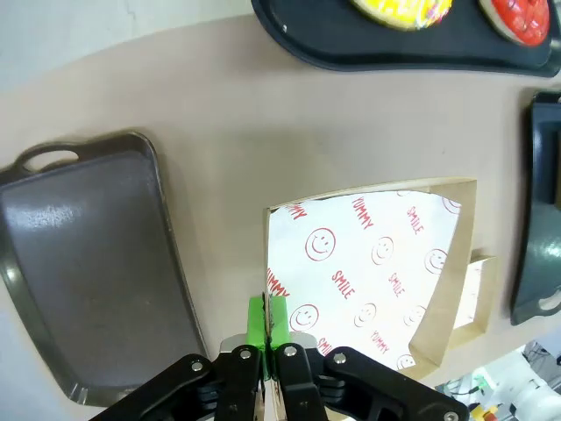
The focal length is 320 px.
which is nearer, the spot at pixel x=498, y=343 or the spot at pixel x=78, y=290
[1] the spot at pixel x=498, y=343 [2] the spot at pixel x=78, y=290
[2] the spot at pixel x=78, y=290
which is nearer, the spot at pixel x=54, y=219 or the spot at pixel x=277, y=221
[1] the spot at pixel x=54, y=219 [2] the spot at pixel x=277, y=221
[2] the spot at pixel x=277, y=221
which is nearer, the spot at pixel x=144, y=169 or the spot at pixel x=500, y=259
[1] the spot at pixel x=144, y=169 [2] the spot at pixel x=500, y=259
[1] the spot at pixel x=144, y=169
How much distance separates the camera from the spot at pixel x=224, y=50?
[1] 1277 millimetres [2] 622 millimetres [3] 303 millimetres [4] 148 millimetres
[3] 303 millimetres
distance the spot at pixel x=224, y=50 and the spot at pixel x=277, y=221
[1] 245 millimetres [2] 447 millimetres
[1] 245 millimetres
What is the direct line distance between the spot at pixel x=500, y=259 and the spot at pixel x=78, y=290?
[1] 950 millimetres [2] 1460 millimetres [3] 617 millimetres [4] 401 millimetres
[3] 617 millimetres
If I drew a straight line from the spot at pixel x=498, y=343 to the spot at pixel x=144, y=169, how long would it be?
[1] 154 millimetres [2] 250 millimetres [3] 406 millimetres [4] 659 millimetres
[4] 659 millimetres
